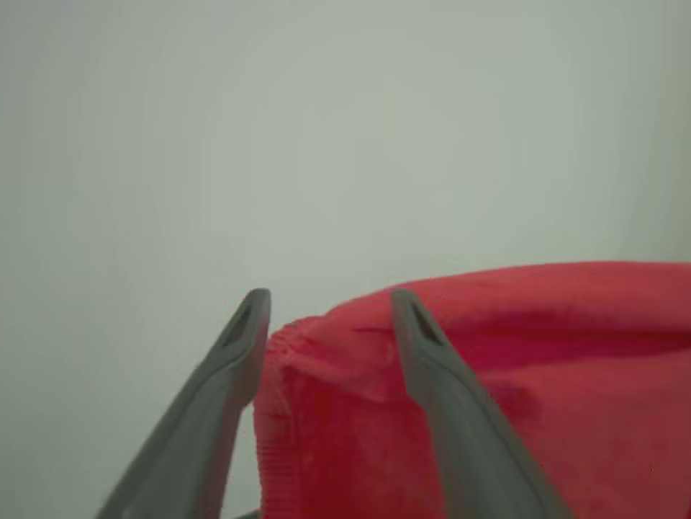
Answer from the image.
Q1. Tell me the distance from the viewpoint to the spot at pixel column 243, row 268. Round it. Answer in a sentence.
A1. The distance between the lens and the spot at pixel column 243, row 268 is 50 cm.

Q2. depth from camera for the spot at pixel column 558, row 117
Round it. Answer in a sentence.
A2. The distance between the lens and the spot at pixel column 558, row 117 is 69 cm.

Q3. Can you tell me which is farther away, the spot at pixel column 13, row 233 or the spot at pixel column 183, row 321? Answer in a sentence.
A3. Depth comparison of the spot at pixel column 13, row 233 and the spot at pixel column 183, row 321: the farther is the spot at pixel column 183, row 321.

Q4. which is nearer, the spot at pixel column 544, row 70 or the spot at pixel column 14, row 422
Answer in a sentence.
A4. Measured from the camera, the closer of the spot at pixel column 544, row 70 and the spot at pixel column 14, row 422 is the spot at pixel column 14, row 422.

Q5. At what distance from the camera does the spot at pixel column 574, row 76 appear? Round it. Answer in a sentence.
A5. By my estimate, the spot at pixel column 574, row 76 is 68 cm from the camera.

Q6. How far would I have to move to get from the spot at pixel column 14, row 422 to the spot at pixel column 544, row 70 in a straight line? Round it. Answer in a sentence.
A6. In the real scene, the spot at pixel column 14, row 422 and the spot at pixel column 544, row 70 are separated by 100 cm, point to point.

